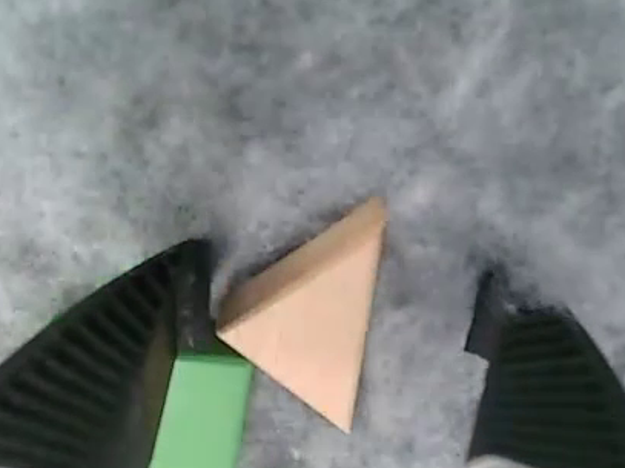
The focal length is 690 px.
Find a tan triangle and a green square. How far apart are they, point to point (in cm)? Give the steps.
Tan triangle: at (295, 319), depth: about 10.8 cm
Green square: at (203, 419), depth: about 12.6 cm
Gap in the image plane: about 2.7 cm
Depth gap = 12.6 - 10.8 = 1.8 cm
Total distance = sqrt(gap in the image plane^2 + depth gap^2) = sqrt(2.7^2 + 1.8^2) = 3.2 cm
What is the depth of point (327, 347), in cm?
11.1
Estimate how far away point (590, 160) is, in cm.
10.0
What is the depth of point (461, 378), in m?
0.123
